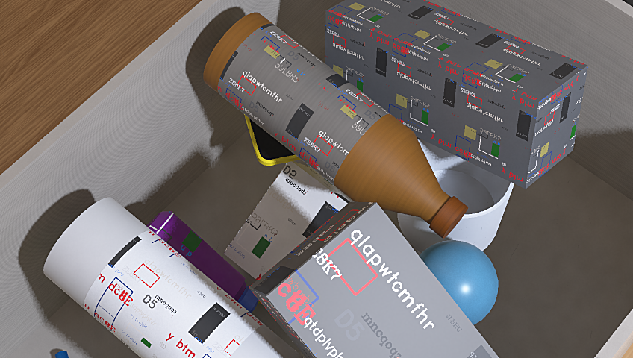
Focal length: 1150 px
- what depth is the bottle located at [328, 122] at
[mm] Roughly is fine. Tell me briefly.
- The bottle located at [328, 122] sits about 843 millimetres away.
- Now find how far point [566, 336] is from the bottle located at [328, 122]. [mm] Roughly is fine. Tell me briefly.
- About 307 millimetres.
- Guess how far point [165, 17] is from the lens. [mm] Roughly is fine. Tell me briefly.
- Maybe 2059 millimetres.
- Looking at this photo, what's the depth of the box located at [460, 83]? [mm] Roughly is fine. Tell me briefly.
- I'd estimate 839 millimetres.
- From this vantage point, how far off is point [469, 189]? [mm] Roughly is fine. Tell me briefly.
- Its depth is about 975 millimetres.
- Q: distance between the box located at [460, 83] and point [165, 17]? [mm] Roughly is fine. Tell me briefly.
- That's roughly 1295 millimetres.
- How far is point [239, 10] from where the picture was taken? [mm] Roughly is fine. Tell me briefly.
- Approximately 926 millimetres.
